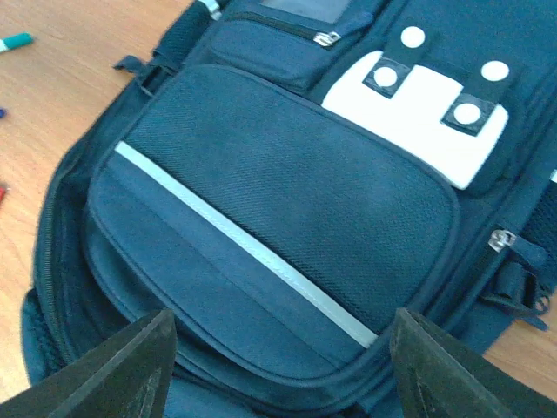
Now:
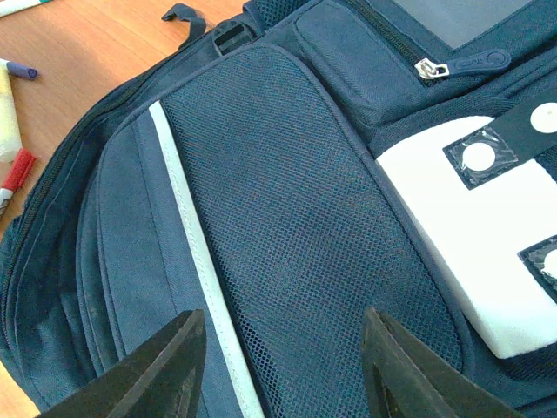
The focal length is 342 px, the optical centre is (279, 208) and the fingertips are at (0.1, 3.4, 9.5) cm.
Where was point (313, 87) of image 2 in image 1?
[252, 80]
